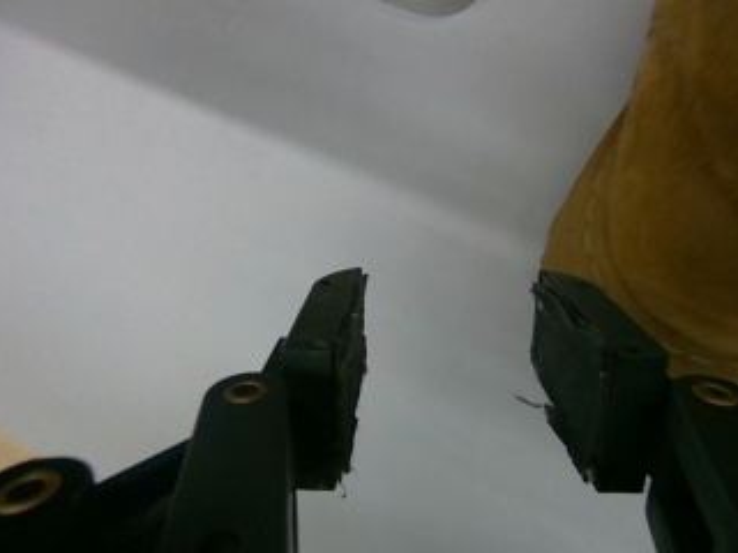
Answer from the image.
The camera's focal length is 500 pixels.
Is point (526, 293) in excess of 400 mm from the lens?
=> no
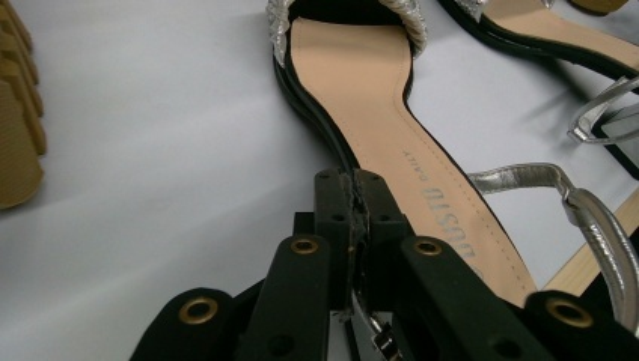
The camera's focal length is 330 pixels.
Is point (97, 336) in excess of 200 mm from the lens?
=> no
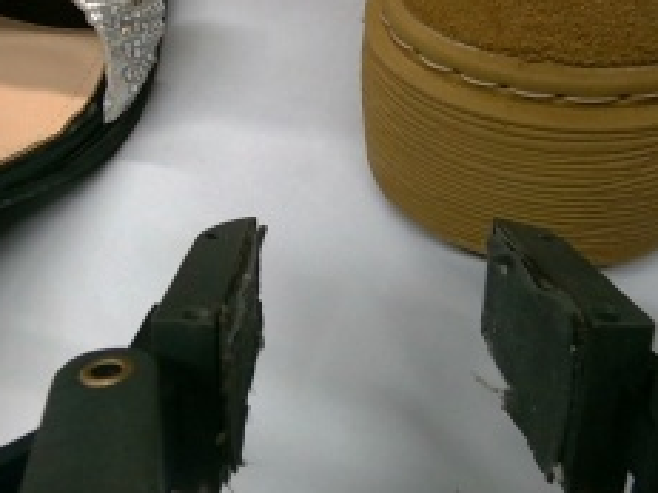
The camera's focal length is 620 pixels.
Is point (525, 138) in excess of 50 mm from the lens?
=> yes
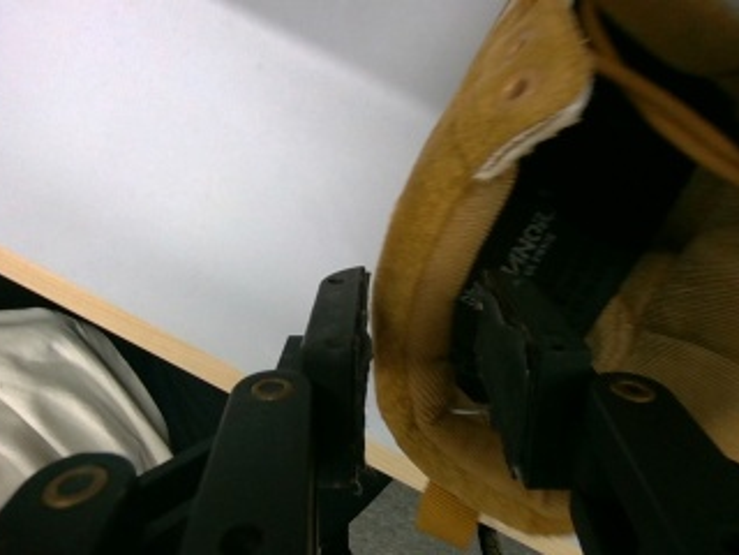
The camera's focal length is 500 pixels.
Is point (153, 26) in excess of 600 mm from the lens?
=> no
